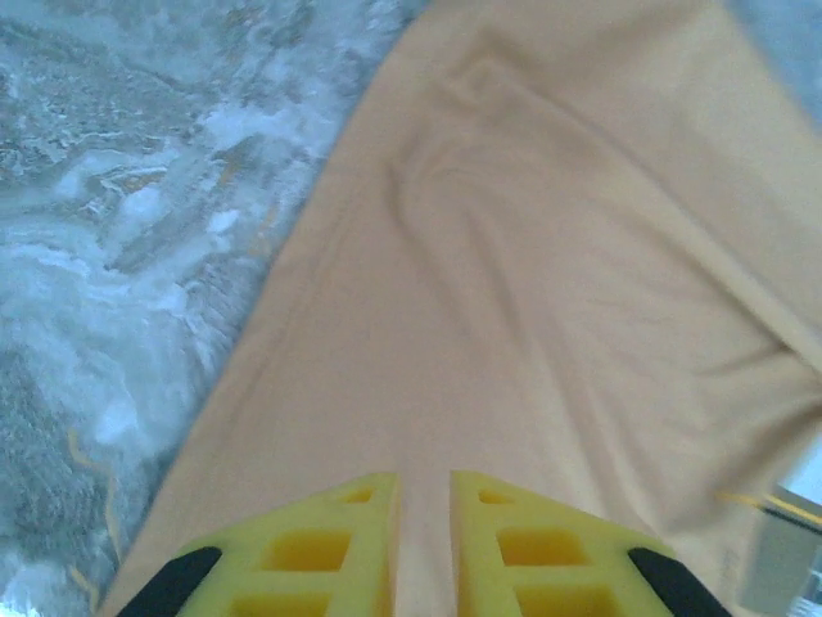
Work out how far the cloth at 543,283 is from the camera's viewpoint. Measure in mm. Its depth is about 216 millimetres.
Left or right of the gripper: the cloth at 543,283? Should be right.
